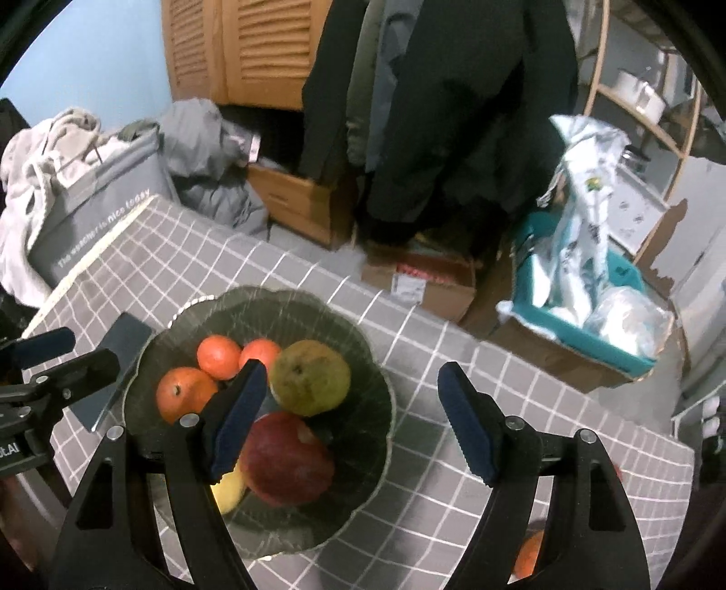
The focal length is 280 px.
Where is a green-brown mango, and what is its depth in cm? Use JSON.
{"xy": [311, 377], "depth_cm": 18.1}
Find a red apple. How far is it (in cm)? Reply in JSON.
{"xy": [288, 459], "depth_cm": 15.4}
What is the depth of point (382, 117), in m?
0.377
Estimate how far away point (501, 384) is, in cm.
23.9
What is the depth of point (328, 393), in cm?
18.9
